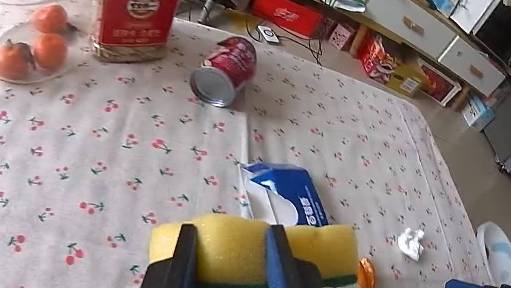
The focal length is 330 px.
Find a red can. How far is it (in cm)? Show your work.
Pixel: (228, 68)
Opposite edges: (208, 56), (243, 86)
Size in pixels = √((243 − 208)² + (86 − 56)²) = 46 px
True size ≈ 4.9 cm
Depth = focal length × true size / size in pixels = 330 × 4.9 / 46 = 35.2 cm
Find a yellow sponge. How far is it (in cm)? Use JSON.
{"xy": [231, 244], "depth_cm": 10.5}
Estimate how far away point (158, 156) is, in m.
0.29
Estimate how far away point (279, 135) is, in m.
0.37
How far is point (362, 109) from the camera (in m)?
0.48
